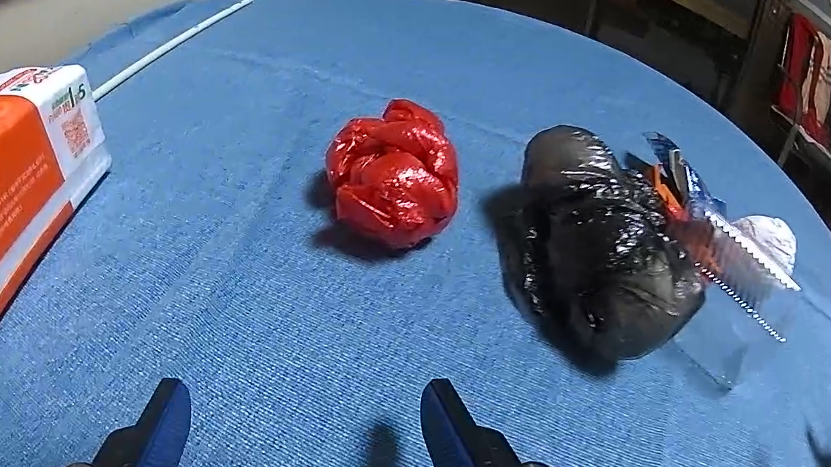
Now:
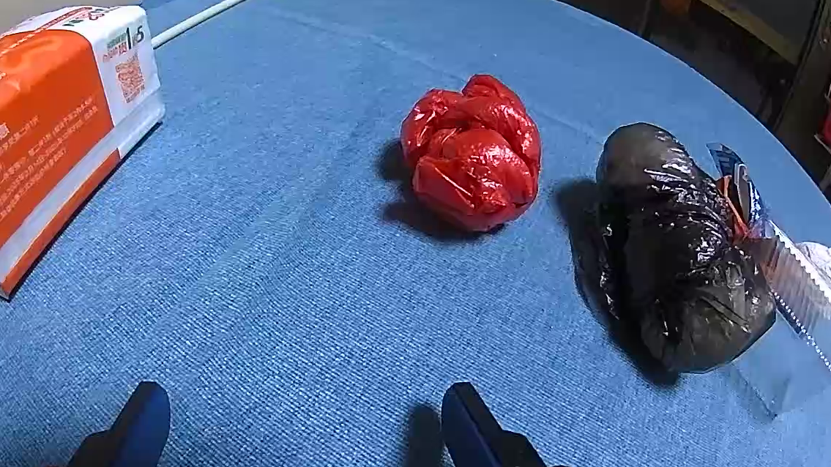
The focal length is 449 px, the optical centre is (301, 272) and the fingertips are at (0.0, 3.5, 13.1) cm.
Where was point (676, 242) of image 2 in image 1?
[595, 237]
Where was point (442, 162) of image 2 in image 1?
[359, 188]
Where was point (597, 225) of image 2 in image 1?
[521, 229]
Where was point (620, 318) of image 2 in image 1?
[547, 314]
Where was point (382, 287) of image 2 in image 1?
[312, 309]
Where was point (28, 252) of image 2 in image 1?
out of view
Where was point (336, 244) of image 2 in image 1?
[269, 273]
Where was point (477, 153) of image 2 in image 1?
[390, 177]
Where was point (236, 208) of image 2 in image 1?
[178, 249]
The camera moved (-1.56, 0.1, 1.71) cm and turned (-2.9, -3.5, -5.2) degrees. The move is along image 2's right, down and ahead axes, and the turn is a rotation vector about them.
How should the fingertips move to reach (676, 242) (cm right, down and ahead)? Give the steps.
Match in image 1: (595, 237)
Lens distortion: too large to triangulate
Estimated depth ≈ 12.7 cm
Right of the camera ≈ 14.3 cm
Down from the camera ≈ -1.1 cm
From the fingertips = (right, down, depth) − fingertips = (14.3, -1.1, 12.7) − (0.0, 3.5, 13.1) = (14.3, -4.6, -0.4) cm
If I closed now, would that point be between the fingertips? no
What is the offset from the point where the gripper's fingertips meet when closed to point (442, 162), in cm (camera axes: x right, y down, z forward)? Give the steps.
Match in image 1: (359, 188)
Lens distortion: too large to triangulate
Estimated depth ≈ 16.4 cm
Right of the camera ≈ 5.4 cm
Down from the camera ≈ -4.3 cm
From the fingertips = (right, down, depth) − fingertips = (5.4, -4.3, 16.4) − (0.0, 3.5, 13.1) = (5.4, -7.8, 3.3) cm
If I closed now, would that point be between the fingertips? no
